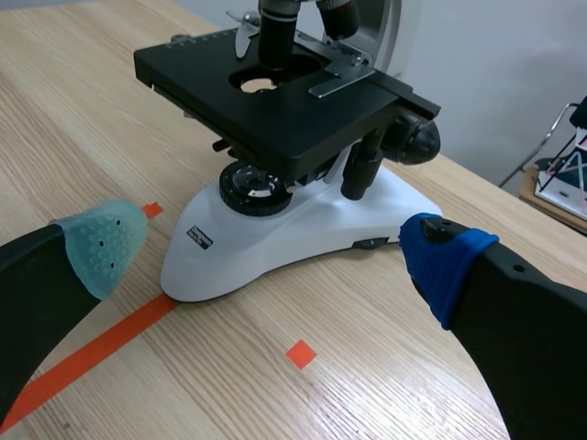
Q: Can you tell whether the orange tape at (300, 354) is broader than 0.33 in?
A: yes
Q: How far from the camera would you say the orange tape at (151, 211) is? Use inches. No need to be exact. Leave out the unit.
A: 15
